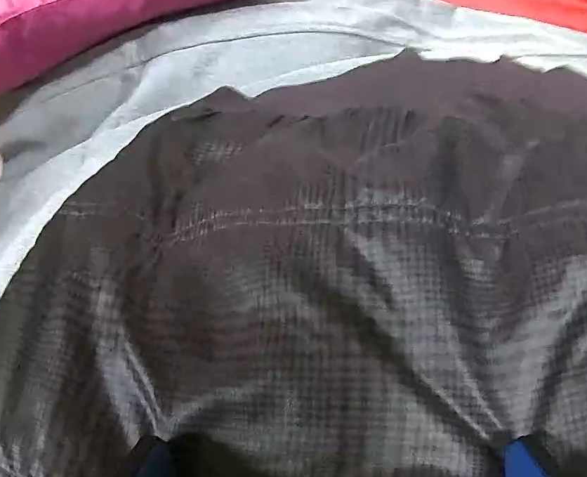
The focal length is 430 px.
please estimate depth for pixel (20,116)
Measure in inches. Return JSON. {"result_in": 14.8}
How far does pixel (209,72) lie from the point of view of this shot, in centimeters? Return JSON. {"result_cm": 36.3}
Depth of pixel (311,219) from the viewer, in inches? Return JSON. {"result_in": 6.1}
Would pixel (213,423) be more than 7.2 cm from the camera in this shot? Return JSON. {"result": true}
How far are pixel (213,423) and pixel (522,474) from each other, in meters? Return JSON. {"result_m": 0.081}
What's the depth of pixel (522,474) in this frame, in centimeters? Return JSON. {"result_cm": 7.7}
